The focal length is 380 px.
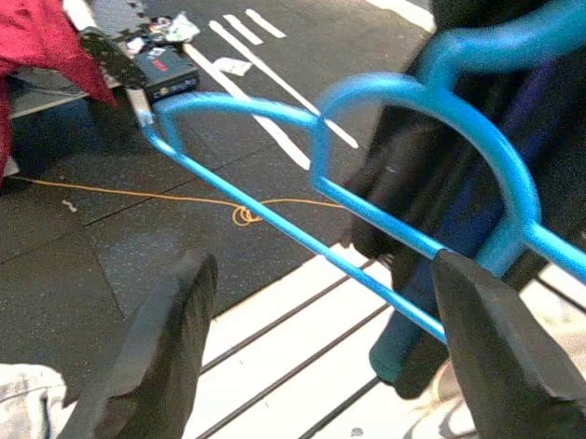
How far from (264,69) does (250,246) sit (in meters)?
0.781

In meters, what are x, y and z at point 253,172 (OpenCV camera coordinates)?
(-0.119, -0.138, 1.115)

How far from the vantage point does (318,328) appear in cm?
84.6

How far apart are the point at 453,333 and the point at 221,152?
1.131 metres

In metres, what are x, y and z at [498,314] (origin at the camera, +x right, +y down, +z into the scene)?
(0.040, 0.018, 0.073)

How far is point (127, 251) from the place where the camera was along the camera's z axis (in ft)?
3.075

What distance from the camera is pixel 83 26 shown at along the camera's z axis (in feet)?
2.629

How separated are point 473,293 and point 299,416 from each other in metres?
0.759

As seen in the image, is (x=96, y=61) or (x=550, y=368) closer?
(x=550, y=368)

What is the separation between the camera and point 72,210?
3.336ft

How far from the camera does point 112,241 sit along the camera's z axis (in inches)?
37.58

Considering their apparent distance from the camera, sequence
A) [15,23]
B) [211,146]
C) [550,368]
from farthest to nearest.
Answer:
[211,146] → [15,23] → [550,368]

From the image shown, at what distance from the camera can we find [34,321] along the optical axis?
82.3 cm

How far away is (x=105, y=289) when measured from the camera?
0.873 meters

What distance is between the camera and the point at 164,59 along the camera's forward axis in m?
1.281

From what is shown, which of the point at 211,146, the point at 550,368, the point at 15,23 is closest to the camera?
the point at 550,368

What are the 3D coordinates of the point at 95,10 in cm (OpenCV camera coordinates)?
(-47.9, -50.7, 90.6)

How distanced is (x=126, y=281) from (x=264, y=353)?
36.9cm

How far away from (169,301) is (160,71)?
1326 millimetres

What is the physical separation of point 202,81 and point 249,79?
17.0 cm

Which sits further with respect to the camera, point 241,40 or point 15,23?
point 241,40

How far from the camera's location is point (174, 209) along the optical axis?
1024 mm

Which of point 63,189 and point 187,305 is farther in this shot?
point 63,189
